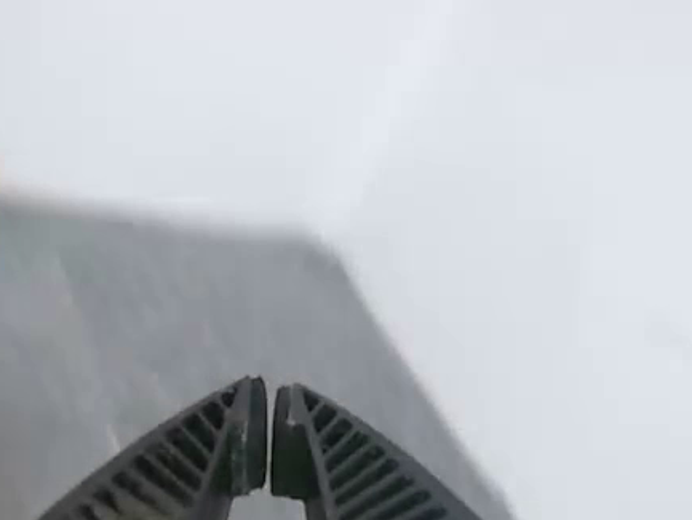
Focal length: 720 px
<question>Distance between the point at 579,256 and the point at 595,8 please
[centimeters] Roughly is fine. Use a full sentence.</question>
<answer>A straight line from the point at 579,256 to the point at 595,8 would be 19 cm long.</answer>
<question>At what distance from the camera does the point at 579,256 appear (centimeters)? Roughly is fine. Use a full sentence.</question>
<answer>The distance from the camera to the point at 579,256 is 55 cm.</answer>
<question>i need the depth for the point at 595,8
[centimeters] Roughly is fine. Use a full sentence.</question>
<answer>From the lens, the point at 595,8 is about 56 cm away.</answer>
